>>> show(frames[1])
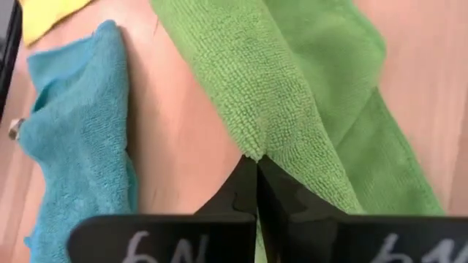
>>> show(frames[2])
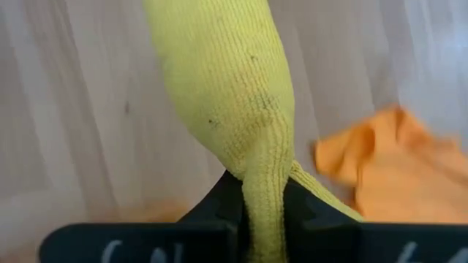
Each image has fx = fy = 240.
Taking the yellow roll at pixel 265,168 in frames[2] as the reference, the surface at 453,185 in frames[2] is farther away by twenty-five centimetres.
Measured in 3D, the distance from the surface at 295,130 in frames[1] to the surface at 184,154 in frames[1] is eleven centimetres.
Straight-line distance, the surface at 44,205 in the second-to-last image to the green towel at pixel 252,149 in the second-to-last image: twenty-one centimetres.
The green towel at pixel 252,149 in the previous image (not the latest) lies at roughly ten centimetres from the camera.
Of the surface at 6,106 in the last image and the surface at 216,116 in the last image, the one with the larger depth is the surface at 6,106 in the last image.
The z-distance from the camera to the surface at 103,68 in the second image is twenty-two centimetres.
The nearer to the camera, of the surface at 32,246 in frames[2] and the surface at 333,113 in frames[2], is the surface at 32,246 in frames[2].
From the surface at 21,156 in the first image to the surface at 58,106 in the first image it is fifteen centimetres.
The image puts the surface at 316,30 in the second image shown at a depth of twenty-nine centimetres.
